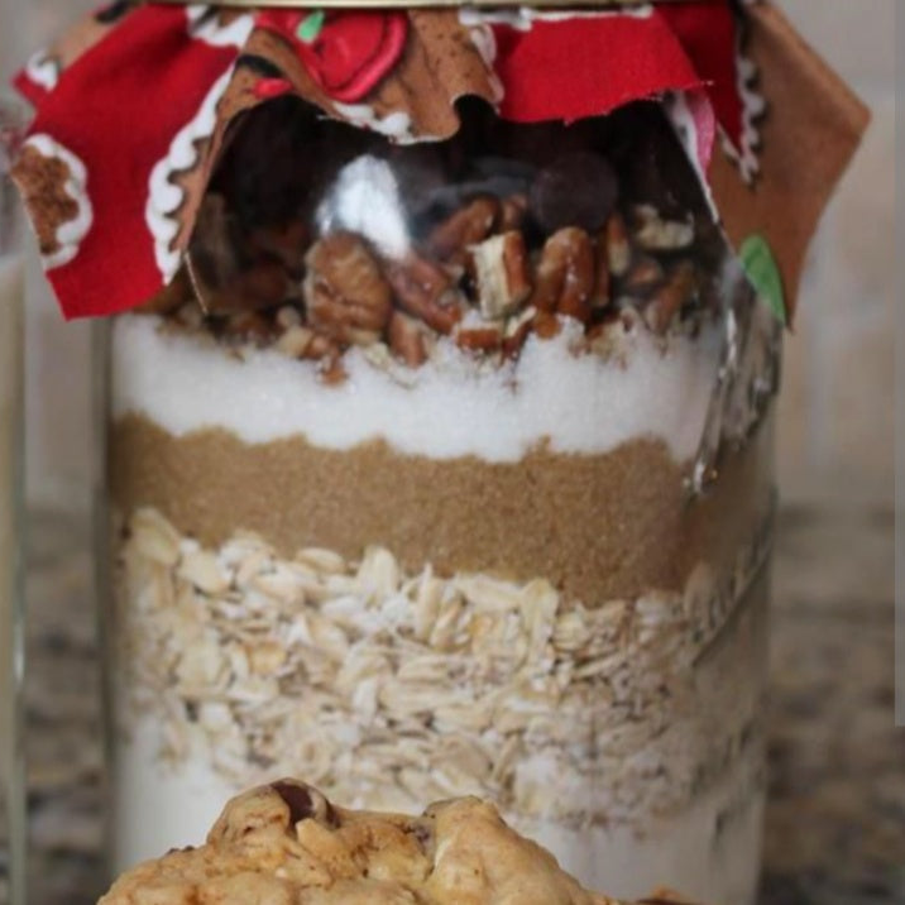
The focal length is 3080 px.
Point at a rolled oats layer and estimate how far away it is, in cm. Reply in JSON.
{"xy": [435, 678], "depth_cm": 44.4}
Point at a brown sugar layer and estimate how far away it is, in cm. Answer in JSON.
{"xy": [451, 506], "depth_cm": 44.1}
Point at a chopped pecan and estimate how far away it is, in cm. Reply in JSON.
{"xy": [348, 291], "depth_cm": 43.4}
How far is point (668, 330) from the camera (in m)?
0.444
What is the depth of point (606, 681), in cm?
45.0
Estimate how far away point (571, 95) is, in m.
0.420
